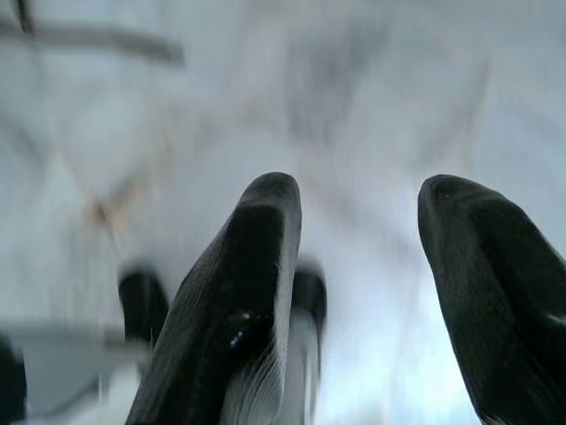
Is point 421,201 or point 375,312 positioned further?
point 375,312

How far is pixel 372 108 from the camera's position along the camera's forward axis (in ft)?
2.226

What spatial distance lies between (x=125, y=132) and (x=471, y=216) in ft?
2.533

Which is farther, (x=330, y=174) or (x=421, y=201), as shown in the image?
(x=330, y=174)

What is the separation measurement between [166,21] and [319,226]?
53.1cm

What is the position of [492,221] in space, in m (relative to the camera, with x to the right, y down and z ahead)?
(0.035, 0.002, 0.066)

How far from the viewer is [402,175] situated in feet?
2.143

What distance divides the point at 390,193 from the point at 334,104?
7.08 inches

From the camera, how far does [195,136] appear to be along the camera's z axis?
0.715 metres

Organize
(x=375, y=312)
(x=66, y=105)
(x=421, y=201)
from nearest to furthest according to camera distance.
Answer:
(x=421, y=201) → (x=375, y=312) → (x=66, y=105)

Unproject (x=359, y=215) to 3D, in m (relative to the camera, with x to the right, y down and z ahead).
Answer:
(0.123, 0.004, 0.650)

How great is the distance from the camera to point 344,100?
0.687 metres

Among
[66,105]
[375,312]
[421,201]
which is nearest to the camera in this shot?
[421,201]

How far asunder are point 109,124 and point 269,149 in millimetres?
324

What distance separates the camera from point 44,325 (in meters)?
0.687

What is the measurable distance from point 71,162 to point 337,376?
607 millimetres

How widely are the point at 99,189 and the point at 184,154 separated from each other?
16.4 cm

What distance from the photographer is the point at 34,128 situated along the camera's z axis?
0.815 m

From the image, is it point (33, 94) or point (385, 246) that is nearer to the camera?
point (385, 246)

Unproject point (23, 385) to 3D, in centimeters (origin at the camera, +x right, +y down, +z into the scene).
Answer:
(-22.0, 14.7, 35.1)

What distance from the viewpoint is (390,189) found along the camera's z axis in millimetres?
652

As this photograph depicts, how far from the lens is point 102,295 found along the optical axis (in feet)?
2.236

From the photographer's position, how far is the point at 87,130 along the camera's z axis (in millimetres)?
780
